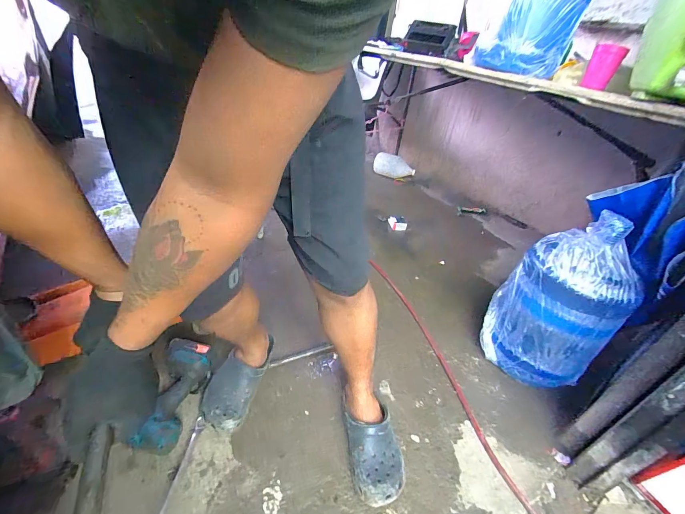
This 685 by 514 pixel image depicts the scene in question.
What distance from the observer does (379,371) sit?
87.1 cm

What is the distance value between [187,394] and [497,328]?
83.0cm

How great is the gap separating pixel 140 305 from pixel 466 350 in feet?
3.07

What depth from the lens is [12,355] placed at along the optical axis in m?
0.39

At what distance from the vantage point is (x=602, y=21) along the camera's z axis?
3.812 feet

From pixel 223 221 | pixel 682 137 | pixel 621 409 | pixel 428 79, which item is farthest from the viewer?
pixel 428 79

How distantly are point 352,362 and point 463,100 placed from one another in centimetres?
158.6

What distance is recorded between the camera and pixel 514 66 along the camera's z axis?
0.87 meters

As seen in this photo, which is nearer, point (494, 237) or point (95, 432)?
point (95, 432)

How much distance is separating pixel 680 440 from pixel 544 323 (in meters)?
0.29

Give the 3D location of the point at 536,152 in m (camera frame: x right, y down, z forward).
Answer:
(0.951, -0.509, 1.554)

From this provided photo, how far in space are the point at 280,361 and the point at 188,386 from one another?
227mm

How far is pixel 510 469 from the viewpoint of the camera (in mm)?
703

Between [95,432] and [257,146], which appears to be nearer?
[257,146]

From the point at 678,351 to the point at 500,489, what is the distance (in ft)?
1.40

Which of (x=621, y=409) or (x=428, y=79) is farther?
(x=428, y=79)

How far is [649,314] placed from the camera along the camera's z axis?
0.65 m

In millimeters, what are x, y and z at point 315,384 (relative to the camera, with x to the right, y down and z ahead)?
(-71, 331, 824)

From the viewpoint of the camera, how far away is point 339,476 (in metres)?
0.65

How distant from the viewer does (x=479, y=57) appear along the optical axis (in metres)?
0.95

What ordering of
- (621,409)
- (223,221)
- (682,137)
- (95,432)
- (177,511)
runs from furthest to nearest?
(682,137)
(621,409)
(177,511)
(95,432)
(223,221)

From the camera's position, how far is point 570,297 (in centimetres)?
73.4

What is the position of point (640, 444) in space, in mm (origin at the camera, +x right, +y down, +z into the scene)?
(546, 342, 583)
